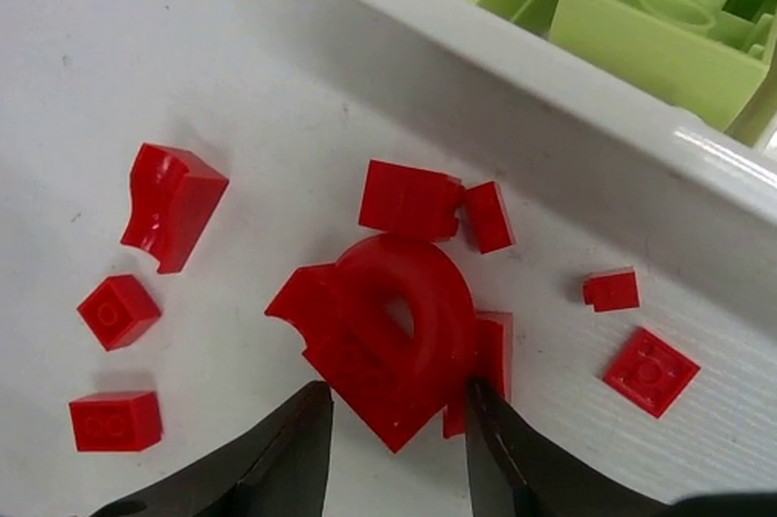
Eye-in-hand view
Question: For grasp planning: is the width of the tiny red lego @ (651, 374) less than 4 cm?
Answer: Yes.

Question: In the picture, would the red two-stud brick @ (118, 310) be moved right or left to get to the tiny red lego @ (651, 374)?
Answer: Right.

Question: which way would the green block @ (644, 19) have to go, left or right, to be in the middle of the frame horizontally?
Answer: Left.

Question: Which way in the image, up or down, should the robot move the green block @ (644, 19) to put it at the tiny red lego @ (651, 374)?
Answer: Down.

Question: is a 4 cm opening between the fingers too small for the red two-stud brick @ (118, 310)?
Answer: No.

